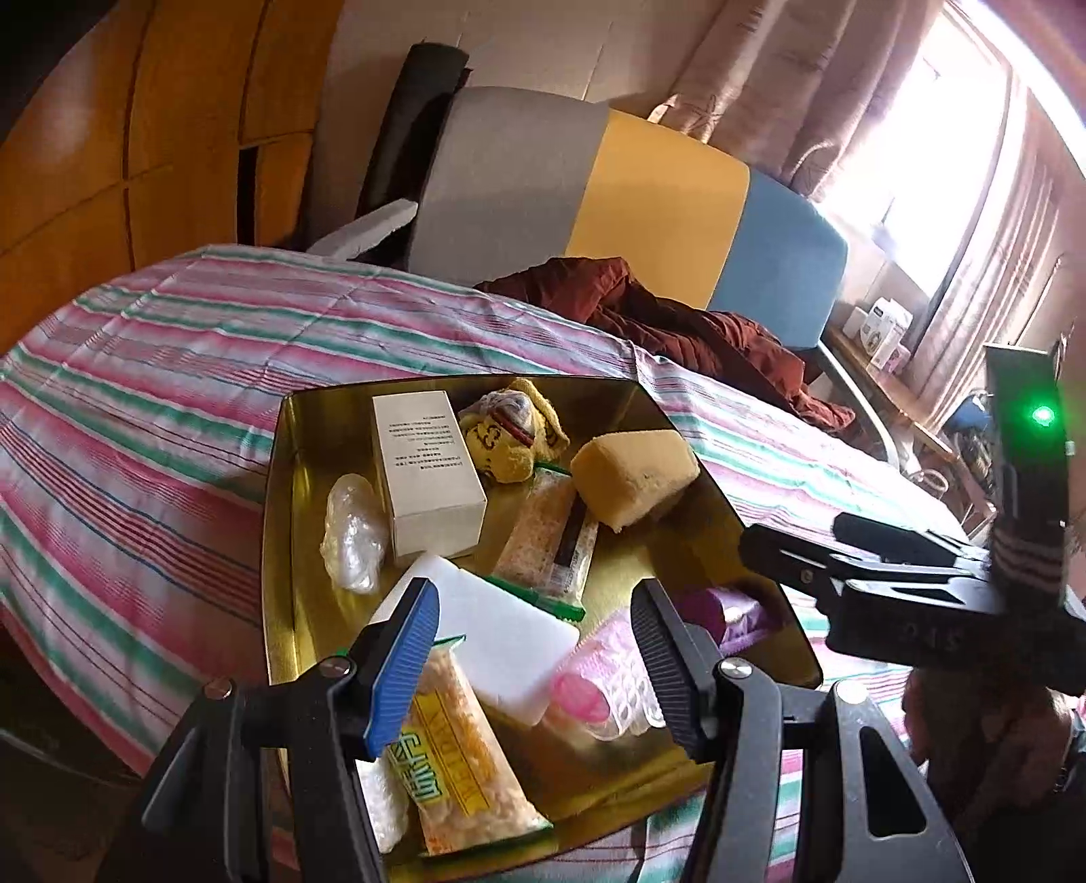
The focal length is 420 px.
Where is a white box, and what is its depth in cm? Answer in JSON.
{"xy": [425, 473], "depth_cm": 21.7}
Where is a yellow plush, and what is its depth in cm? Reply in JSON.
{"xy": [513, 435], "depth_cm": 26.9}
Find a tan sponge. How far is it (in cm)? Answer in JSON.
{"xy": [635, 469], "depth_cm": 24.8}
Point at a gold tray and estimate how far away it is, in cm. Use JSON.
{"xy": [292, 517], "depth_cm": 23.2}
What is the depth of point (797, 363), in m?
0.608
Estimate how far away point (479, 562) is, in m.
0.247
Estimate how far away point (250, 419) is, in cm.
27.5
